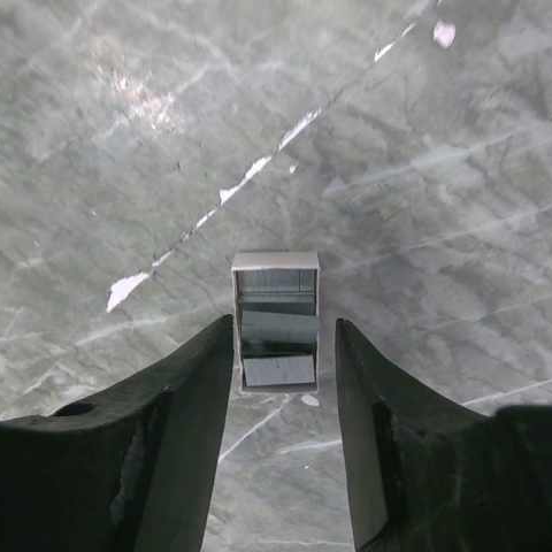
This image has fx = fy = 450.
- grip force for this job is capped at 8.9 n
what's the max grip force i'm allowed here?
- 8.9 n
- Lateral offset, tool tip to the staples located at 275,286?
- left by 0.003 meters
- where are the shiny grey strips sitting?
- they're inside the small open box on the grey marbled surface.
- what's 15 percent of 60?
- 9
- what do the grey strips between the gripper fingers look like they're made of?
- metal, by the look of it
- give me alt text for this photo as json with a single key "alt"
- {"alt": "a small open box of grey metallic strips on a grey marbled surface, between two black gripper fingers"}
